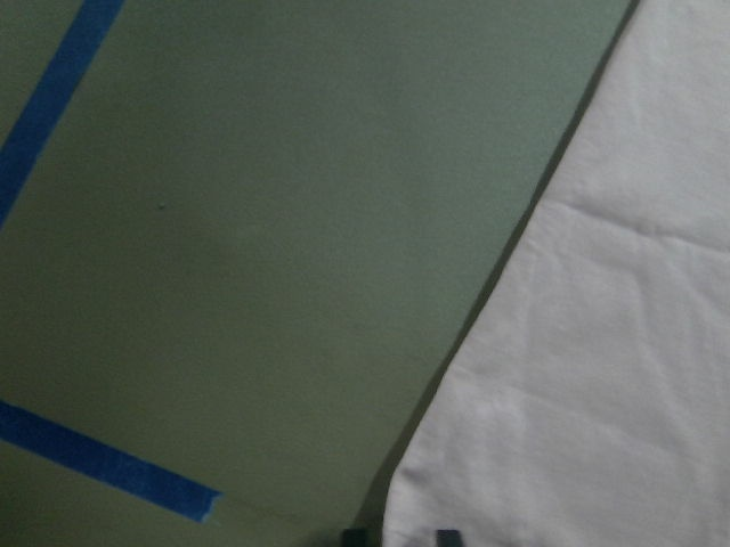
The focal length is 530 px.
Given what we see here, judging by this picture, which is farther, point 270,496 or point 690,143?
point 690,143

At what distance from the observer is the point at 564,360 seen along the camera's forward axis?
0.535ft

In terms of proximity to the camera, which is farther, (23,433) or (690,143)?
(690,143)

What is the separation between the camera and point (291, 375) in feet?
0.518

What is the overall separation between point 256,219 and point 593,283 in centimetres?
10.6

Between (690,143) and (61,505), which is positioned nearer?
(61,505)

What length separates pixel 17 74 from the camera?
15.3 centimetres

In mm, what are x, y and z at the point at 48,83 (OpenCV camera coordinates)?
(-92, -56, 153)

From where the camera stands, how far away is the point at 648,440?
6.43 inches

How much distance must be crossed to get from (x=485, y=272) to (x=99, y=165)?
0.393ft

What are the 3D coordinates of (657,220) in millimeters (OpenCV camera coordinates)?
(93, -18, 170)

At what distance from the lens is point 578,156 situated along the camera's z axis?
171 mm

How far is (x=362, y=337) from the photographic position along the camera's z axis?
16.3cm

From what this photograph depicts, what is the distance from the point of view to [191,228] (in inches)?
6.13

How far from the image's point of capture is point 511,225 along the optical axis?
0.554 feet

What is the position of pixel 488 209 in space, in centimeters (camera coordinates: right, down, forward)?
(3.9, -2.1, 16.9)

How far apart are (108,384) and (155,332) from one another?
0.019 m

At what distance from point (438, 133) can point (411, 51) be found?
27mm

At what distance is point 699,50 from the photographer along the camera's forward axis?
17.7 cm

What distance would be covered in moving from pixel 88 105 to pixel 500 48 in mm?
128

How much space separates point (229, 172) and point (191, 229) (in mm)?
21
